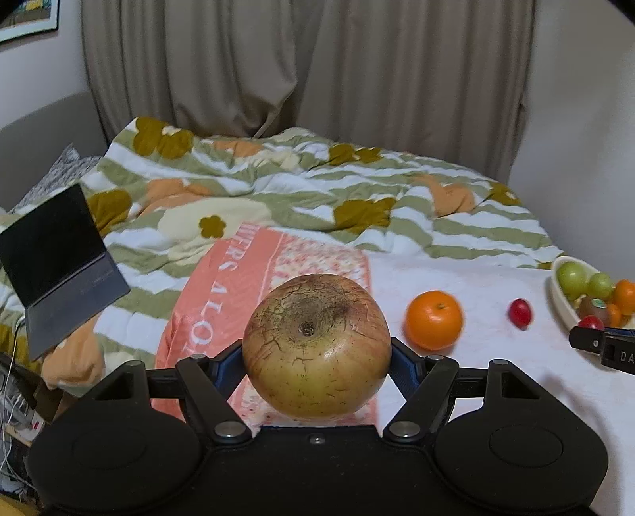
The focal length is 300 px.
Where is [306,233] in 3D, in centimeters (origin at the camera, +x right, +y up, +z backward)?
(-2.8, 10.6, -72.0)

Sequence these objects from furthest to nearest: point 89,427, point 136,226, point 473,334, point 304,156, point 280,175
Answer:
point 304,156
point 280,175
point 136,226
point 473,334
point 89,427

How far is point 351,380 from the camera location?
0.361ft

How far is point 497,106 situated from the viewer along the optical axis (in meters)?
1.097

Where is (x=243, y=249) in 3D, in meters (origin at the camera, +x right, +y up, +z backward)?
(-0.093, 0.034, -0.362)

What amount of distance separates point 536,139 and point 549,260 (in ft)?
2.303

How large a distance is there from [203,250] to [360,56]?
1097mm

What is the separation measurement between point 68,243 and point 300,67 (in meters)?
1.120

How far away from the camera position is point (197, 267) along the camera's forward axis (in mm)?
321

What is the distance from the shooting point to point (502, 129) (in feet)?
3.748

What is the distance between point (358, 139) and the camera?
1.339m

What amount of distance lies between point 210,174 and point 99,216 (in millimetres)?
375

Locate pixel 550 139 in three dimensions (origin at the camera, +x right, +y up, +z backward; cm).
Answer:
(98.8, 58.4, -86.9)

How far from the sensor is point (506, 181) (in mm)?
1253

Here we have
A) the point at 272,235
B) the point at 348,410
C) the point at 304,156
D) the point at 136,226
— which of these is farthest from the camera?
the point at 304,156

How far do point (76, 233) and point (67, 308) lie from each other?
19.7 cm

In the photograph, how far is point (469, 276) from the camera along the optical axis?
353mm

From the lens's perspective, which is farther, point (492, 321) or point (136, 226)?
point (136, 226)

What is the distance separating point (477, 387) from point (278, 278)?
260mm

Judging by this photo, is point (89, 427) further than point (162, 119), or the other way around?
point (162, 119)

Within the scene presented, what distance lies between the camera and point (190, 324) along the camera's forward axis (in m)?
0.257

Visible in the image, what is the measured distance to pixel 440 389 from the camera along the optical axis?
0.080 metres

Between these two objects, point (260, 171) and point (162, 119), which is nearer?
point (260, 171)
